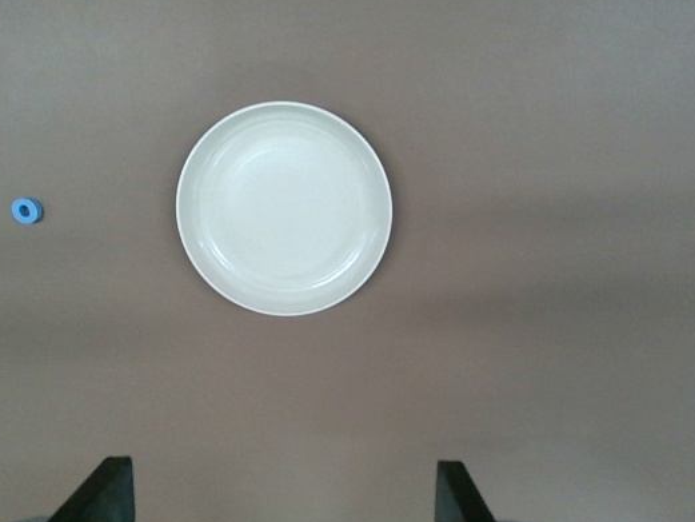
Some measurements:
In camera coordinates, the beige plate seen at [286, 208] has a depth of four hundred ninety millimetres.
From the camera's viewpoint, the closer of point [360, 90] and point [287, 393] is point [360, 90].
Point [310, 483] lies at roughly five hundred eighty-nine millimetres from the camera.
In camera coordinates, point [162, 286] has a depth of five hundred sixteen millimetres.
